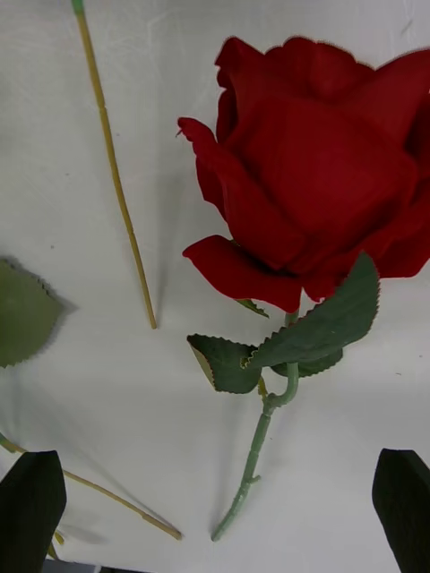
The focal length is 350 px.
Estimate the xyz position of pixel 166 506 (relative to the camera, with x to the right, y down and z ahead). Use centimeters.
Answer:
(-3.4, 16.7, 26.7)

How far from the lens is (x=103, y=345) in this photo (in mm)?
210

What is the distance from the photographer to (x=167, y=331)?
0.19 meters

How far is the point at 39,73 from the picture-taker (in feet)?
0.49

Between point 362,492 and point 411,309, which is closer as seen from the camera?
point 411,309

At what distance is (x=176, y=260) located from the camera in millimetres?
172

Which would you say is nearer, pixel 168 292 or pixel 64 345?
pixel 168 292

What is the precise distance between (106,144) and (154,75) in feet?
0.12

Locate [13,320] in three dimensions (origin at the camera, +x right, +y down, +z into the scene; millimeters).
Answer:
(-122, 20, 218)

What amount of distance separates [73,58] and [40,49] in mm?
15

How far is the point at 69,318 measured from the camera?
0.680 ft

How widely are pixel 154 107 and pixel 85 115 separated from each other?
3.3cm

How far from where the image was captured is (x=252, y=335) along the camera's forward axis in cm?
17.9

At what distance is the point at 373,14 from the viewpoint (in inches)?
4.48

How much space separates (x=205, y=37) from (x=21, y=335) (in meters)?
0.19

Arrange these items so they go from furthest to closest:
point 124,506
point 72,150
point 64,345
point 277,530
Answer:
1. point 124,506
2. point 277,530
3. point 64,345
4. point 72,150

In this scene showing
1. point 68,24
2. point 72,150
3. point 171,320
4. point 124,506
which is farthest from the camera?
point 124,506

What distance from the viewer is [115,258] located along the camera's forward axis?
0.18 m

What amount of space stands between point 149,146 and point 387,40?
9.5cm

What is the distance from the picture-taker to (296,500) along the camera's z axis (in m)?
0.23

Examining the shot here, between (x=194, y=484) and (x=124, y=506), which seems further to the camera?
(x=124, y=506)

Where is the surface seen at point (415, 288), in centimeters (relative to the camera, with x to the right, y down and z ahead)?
(8.7, 0.0, 14.8)

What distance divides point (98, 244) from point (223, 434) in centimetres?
13.5
